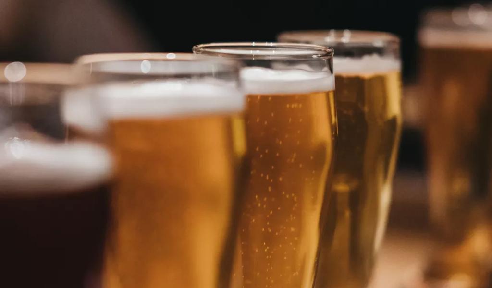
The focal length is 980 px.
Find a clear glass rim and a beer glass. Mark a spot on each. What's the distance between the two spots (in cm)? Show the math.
Clear glass rim: pixel (154, 64), depth: about 42.0 cm
Beer glass: pixel (359, 150), depth: about 55.6 cm
Offset in the image plane: about 11.1 cm
Depth offset = 55.6 - 42.0 = 13.6 cm
Distance = sqrt(offset in the image plane^2 + depth offset^2) = sqrt(11.1^2 + 13.6^2) = 17.6 cm
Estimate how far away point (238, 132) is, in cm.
42.0
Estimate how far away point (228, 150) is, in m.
0.414
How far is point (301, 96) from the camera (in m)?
0.473
